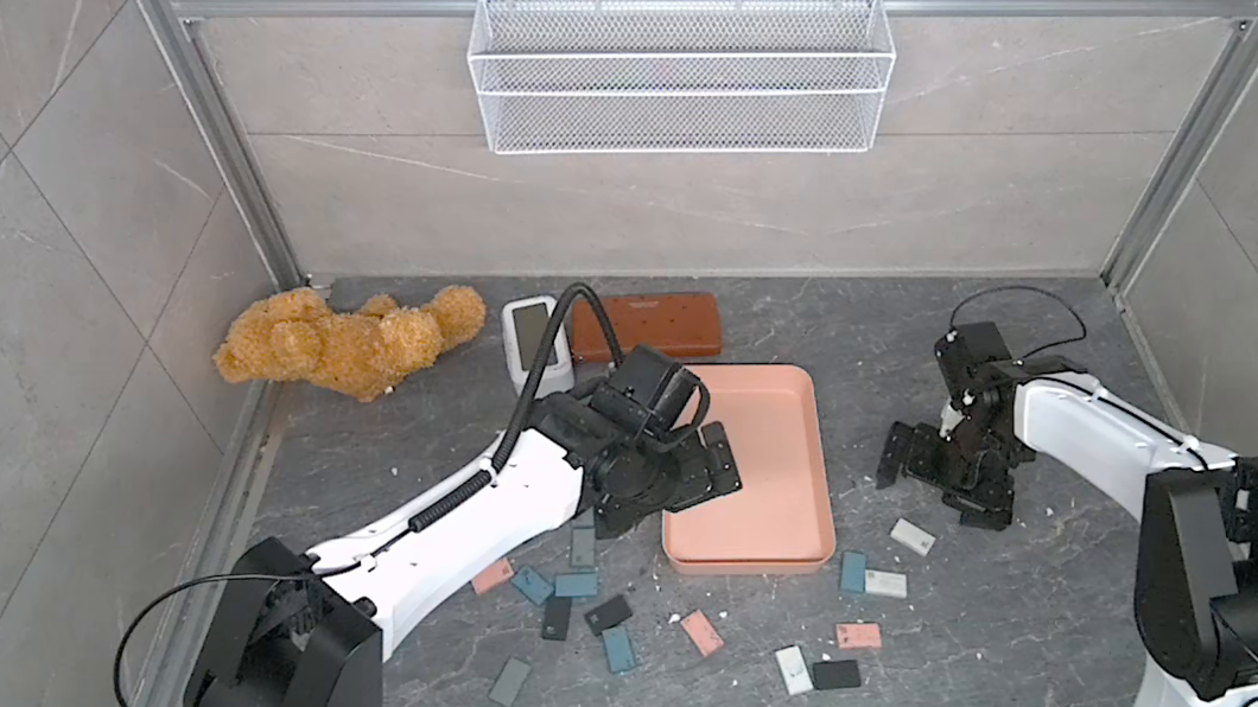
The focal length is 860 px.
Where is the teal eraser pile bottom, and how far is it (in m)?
(620, 651), 0.889 m
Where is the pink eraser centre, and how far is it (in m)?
(703, 634), 0.899 m
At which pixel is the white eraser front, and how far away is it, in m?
(790, 662), 0.881 m
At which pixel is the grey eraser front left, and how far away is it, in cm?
(509, 680), 87.4 cm
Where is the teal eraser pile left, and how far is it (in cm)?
(528, 583), 93.3 cm
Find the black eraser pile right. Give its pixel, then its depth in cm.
(609, 613), 92.1 cm
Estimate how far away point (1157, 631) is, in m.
0.54
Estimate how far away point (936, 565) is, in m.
0.96
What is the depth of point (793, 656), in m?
0.89
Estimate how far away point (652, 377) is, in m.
0.67
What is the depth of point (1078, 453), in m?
0.64
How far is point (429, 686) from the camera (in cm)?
87.4
